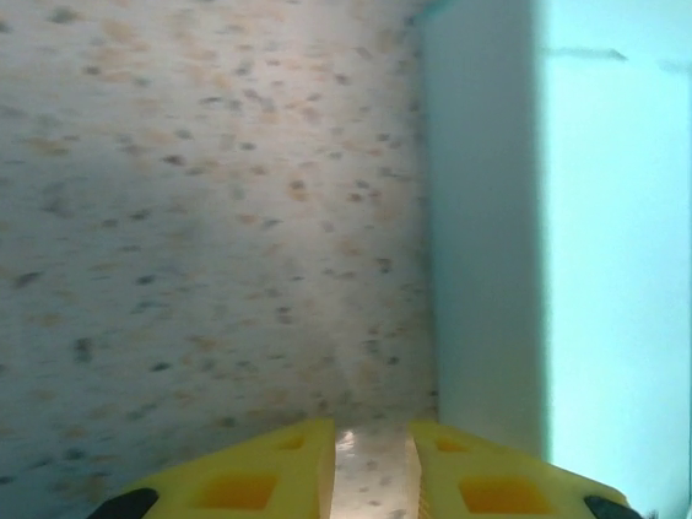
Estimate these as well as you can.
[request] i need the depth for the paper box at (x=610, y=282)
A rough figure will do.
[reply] It's roughly 13 cm from the lens.
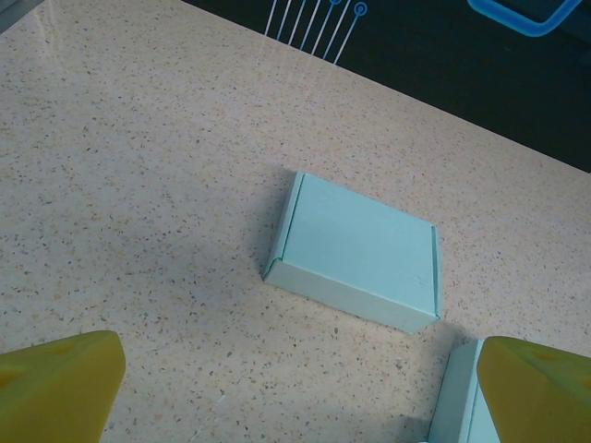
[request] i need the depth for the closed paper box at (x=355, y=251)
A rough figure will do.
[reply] It's roughly 31 cm from the lens.
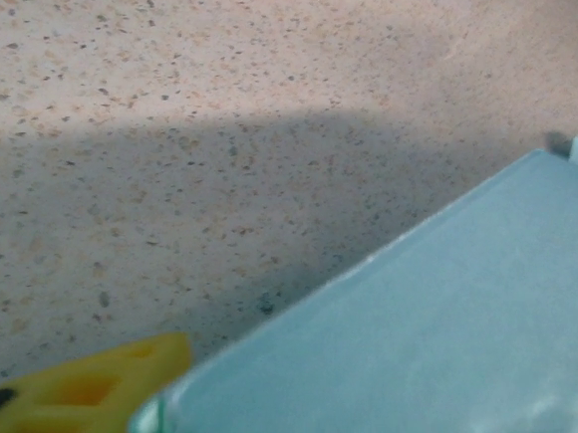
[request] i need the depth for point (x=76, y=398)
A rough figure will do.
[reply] It's roughly 7 cm from the lens.
